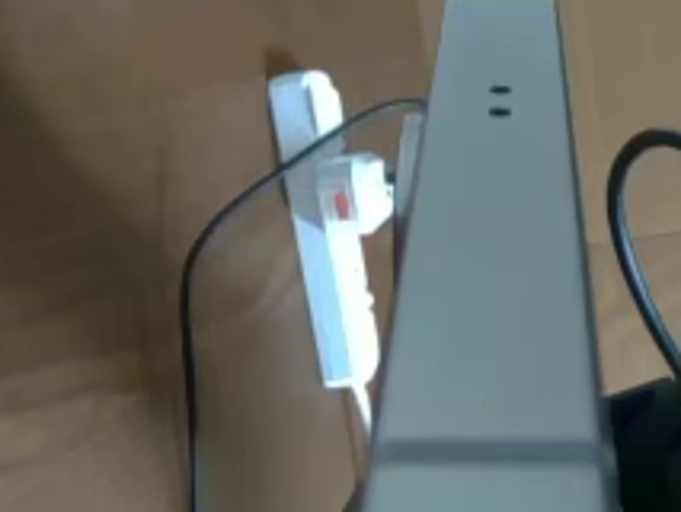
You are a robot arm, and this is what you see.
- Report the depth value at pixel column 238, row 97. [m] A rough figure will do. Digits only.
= 0.65
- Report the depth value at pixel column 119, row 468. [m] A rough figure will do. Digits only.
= 0.48
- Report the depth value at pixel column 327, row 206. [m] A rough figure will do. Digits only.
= 0.68
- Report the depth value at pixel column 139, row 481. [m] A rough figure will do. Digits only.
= 0.49
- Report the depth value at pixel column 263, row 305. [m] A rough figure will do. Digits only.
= 0.64
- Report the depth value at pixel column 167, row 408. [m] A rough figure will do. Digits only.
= 0.52
